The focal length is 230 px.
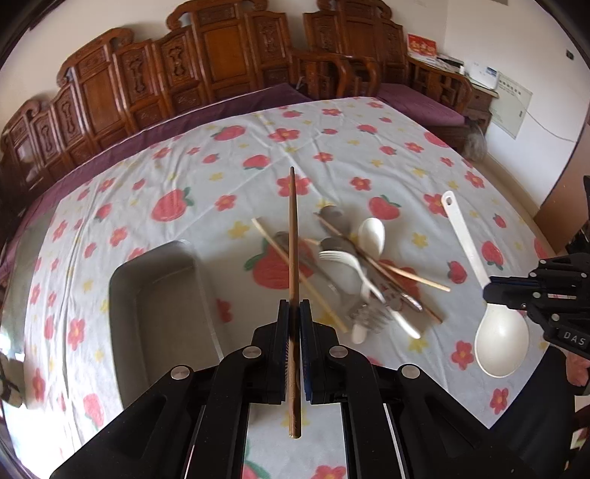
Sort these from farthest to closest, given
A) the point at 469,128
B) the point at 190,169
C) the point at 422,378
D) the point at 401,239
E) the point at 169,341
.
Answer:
1. the point at 469,128
2. the point at 190,169
3. the point at 401,239
4. the point at 169,341
5. the point at 422,378

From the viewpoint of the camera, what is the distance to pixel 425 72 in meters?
0.985

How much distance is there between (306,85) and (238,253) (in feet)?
3.220

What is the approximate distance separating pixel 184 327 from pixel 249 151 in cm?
34.7

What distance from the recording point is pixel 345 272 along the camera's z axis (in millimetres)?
266

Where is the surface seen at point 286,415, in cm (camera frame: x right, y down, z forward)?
(-0.8, 16.7, 17.4)

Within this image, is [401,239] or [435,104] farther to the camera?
[435,104]

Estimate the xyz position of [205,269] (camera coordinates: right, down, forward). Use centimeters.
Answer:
(-11.0, 3.7, 26.7)

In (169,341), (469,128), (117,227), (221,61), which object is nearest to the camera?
(169,341)

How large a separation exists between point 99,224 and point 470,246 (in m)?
0.575

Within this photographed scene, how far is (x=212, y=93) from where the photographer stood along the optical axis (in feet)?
3.173

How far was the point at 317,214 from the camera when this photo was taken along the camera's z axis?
12.56 inches

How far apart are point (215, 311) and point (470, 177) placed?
53.5 centimetres

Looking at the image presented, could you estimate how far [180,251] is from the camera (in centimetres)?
24.5

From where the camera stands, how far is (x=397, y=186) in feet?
1.171

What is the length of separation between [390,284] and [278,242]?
14.7 centimetres

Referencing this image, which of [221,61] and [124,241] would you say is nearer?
[124,241]

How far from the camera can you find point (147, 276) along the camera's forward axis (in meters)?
0.251

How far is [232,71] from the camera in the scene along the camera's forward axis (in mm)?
926

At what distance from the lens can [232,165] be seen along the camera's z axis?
0.409 meters

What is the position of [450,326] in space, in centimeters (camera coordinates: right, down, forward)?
(18.3, 10.0, 21.3)

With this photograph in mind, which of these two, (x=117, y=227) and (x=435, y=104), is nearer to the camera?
(x=117, y=227)

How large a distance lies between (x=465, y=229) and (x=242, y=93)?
122.8cm
